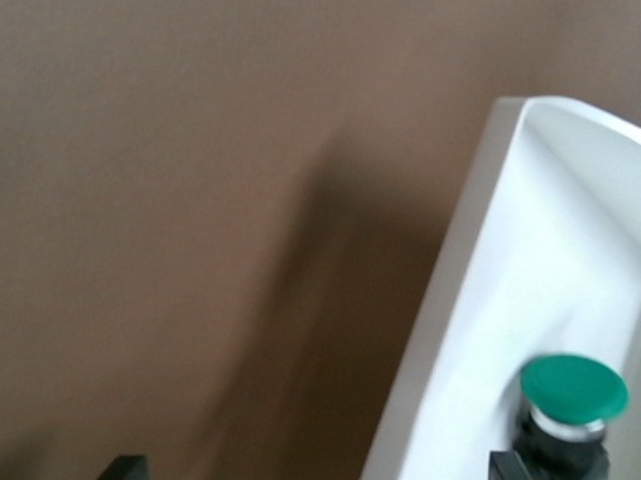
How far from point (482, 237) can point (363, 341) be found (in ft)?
0.40

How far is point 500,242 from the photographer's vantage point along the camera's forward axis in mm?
205

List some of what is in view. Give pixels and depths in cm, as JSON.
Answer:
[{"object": "green cap", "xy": [572, 388], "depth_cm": 21.5}]

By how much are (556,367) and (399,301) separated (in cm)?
9.1

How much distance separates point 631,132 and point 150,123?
162mm

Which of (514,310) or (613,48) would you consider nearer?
(514,310)

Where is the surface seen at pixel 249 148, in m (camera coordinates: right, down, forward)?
(-0.026, -0.033, 0.214)

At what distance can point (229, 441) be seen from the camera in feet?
0.77

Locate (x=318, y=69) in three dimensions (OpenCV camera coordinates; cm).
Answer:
(-0.1, -6.7, 22.9)

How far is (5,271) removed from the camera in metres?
0.17

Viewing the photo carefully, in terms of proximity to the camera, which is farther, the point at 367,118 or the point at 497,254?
the point at 367,118

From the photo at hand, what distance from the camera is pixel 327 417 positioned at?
27.5 cm

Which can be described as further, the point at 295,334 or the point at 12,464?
the point at 295,334

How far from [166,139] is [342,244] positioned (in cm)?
9.5

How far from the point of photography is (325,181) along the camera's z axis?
24.4cm

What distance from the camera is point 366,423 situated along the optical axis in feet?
0.97

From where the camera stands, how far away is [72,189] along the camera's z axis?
0.17m

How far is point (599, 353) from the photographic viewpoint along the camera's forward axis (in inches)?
10.52
